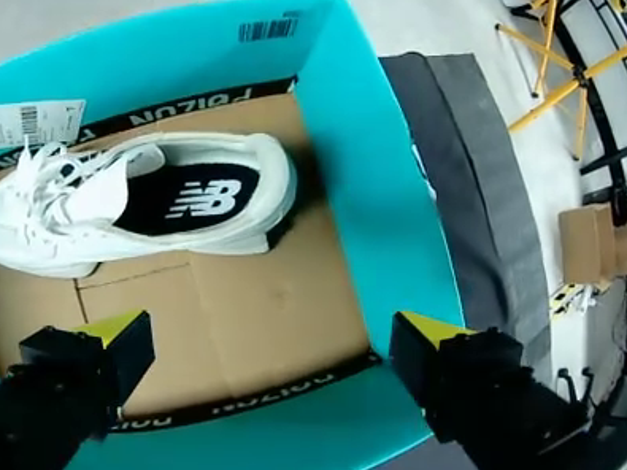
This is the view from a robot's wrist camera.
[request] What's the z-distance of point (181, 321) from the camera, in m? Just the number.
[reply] 0.274
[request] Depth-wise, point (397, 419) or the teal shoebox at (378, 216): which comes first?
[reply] point (397, 419)
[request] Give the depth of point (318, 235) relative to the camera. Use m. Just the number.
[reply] 0.309
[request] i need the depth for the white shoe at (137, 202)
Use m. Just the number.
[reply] 0.233
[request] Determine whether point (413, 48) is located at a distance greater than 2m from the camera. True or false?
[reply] False.
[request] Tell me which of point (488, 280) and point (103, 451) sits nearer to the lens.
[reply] point (103, 451)
